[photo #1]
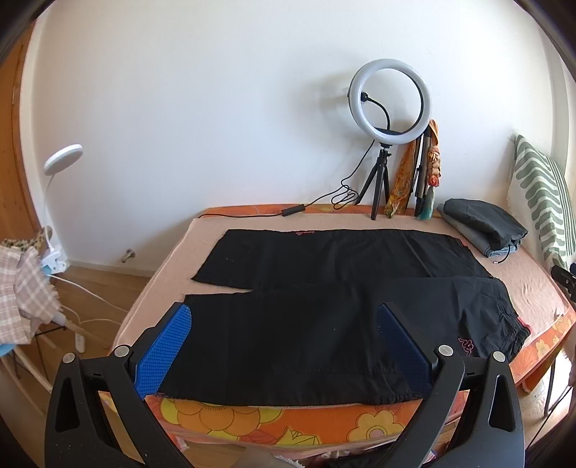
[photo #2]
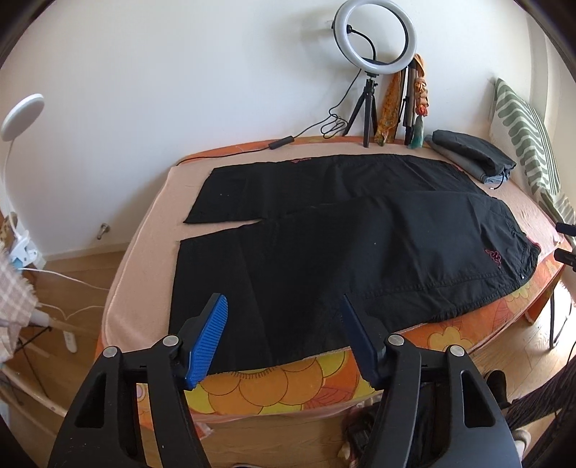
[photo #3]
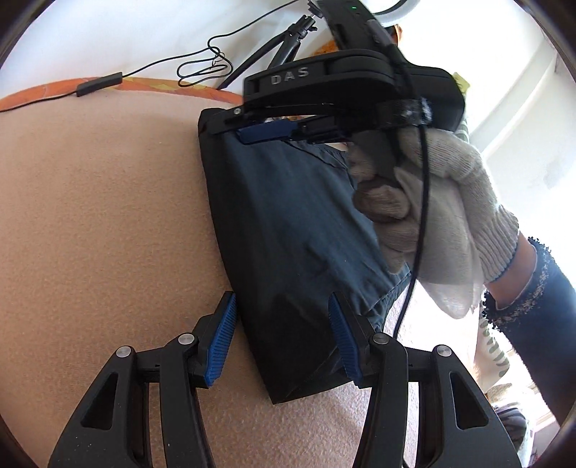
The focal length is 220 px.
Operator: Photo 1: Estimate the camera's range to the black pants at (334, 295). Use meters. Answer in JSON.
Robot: {"value_m": 0.331}
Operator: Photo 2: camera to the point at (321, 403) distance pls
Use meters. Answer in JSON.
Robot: {"value_m": 0.149}
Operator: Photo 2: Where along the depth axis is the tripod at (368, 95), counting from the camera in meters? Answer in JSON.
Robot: {"value_m": 0.503}
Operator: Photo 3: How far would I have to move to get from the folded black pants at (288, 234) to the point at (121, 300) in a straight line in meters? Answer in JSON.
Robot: {"value_m": 0.127}
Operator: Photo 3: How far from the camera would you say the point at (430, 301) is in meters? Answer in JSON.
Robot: {"value_m": 0.254}
